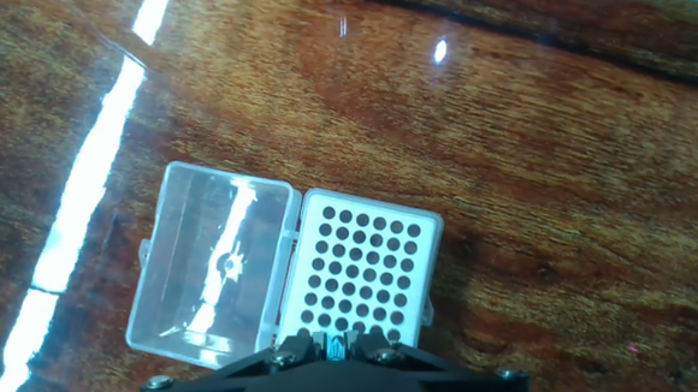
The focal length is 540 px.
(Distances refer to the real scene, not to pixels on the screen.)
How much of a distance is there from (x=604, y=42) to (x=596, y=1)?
0.100ft

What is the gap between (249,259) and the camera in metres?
0.381

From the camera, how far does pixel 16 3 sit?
400mm

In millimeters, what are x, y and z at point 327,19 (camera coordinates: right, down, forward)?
(-15, -128, 395)

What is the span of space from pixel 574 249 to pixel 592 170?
0.057 metres

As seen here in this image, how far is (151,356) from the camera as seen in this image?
1.245ft

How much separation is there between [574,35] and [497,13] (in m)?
0.057

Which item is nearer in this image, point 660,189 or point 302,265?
point 302,265

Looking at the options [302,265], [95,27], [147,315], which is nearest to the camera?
[302,265]

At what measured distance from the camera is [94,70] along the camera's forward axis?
395 mm

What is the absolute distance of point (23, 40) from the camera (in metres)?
0.398

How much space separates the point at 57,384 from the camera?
37.7 centimetres

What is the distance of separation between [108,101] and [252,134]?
0.107 meters

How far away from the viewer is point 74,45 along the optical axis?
39.7 cm

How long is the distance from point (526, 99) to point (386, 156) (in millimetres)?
107

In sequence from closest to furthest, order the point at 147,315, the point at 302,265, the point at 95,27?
the point at 302,265
the point at 147,315
the point at 95,27

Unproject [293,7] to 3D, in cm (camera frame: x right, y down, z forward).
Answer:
(-4.1, -13.7, 39.6)

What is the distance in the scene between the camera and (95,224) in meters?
0.386

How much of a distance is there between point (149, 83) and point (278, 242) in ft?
0.495

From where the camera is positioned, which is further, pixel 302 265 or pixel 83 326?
pixel 83 326

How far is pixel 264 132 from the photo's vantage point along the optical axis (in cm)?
39.0

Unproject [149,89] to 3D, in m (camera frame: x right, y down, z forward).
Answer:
(-0.144, -0.077, 0.393)

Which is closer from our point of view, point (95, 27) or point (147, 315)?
point (147, 315)
